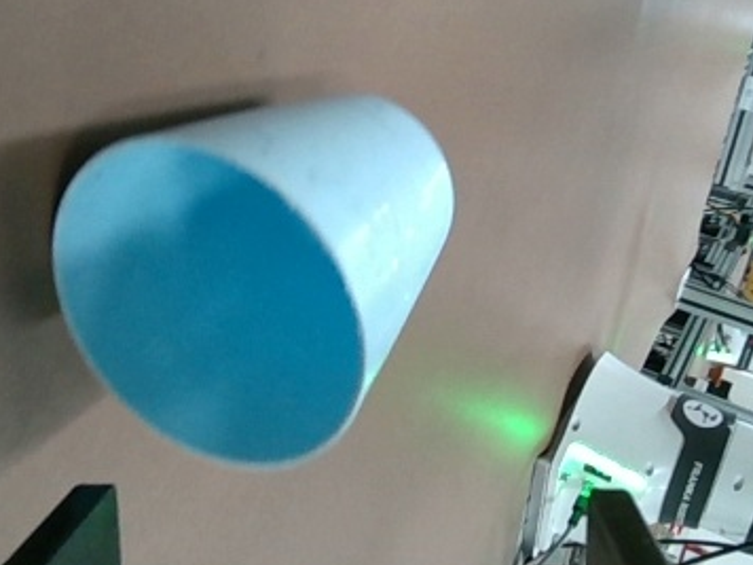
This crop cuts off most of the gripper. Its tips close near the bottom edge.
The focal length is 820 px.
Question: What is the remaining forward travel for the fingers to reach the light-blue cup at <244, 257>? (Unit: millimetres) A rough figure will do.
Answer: 10

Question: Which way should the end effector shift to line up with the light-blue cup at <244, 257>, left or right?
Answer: left

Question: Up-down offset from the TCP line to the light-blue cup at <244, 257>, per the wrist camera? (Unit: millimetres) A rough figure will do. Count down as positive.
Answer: -57

